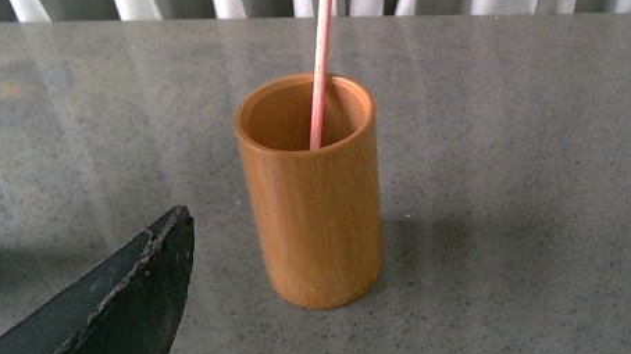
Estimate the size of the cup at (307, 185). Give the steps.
Actual span ~ 14.9 cm
Edges: (302, 74), (314, 307)
Span in pixels = sqrt((314 - 302)**2 + (307 - 74)**2) = 233 px
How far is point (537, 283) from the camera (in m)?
0.369
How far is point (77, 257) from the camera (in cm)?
39.6
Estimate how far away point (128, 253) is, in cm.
8.2
